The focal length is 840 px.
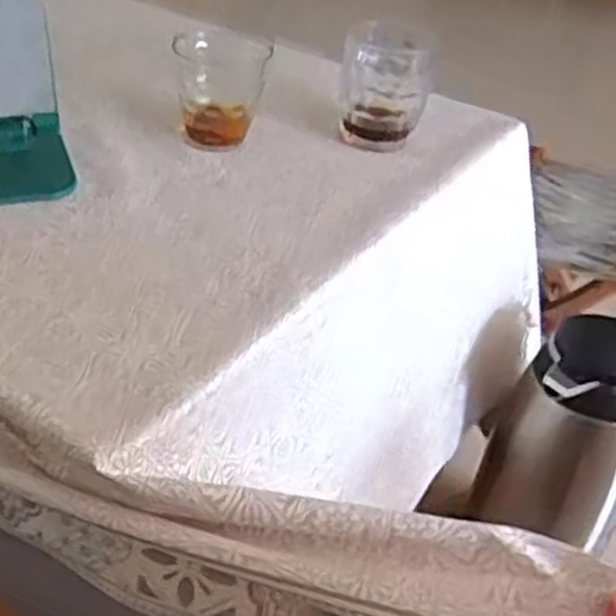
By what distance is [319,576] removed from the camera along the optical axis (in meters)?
0.41

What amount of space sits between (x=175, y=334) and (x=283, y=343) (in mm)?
72

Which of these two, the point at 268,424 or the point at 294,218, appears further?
the point at 294,218

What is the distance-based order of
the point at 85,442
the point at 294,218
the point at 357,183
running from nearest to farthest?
1. the point at 85,442
2. the point at 294,218
3. the point at 357,183

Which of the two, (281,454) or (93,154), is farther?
(93,154)

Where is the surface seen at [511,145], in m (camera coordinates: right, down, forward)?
(0.202, -0.164, 0.864)

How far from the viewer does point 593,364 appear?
80.1 centimetres

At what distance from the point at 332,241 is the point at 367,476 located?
0.21 meters

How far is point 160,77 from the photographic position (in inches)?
32.26

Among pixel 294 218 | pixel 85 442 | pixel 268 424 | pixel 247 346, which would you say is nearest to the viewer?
pixel 85 442

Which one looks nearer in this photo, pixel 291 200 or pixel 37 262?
pixel 37 262

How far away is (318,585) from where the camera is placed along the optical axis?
0.40m

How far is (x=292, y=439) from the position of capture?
0.59m

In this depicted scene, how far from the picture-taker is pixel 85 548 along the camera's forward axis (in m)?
0.47

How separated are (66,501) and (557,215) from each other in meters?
0.82

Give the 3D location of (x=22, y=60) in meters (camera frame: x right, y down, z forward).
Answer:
(-0.206, -0.179, 0.580)

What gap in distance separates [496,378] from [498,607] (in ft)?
1.76

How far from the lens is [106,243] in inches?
22.53

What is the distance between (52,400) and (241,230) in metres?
0.21

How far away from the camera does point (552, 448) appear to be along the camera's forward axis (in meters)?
1.03

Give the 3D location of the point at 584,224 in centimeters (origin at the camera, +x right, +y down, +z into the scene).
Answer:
(34.4, -10.6, 109.7)

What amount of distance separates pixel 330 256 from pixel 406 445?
218 mm

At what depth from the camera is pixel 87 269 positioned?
0.54m
